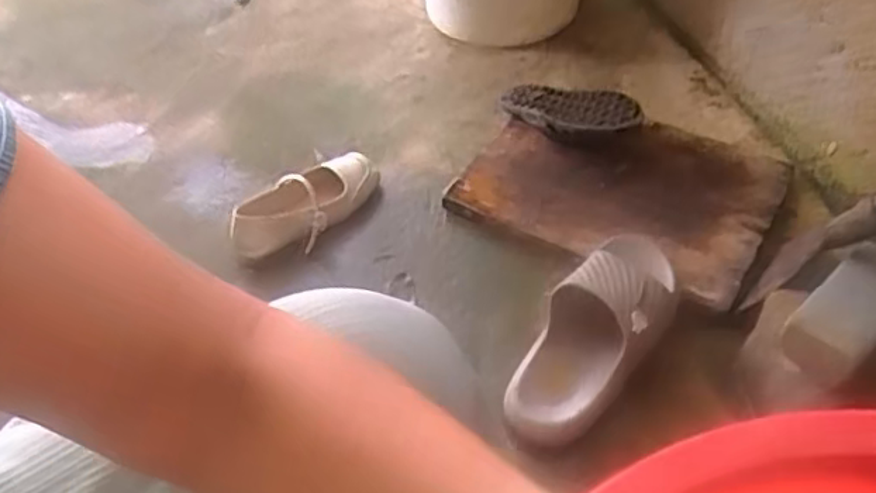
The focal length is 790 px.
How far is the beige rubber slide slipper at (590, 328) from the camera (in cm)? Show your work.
Edges: (657, 245), (516, 434)
Physical span across the line of sight ≈ 24.7 cm
Apparent span = √((657 − 516)² + (434 − 245)²) = 236 px
Depth = focal length × physical span ÷ apparent span = 790 × 24.7 ÷ 236 = 82.7 cm
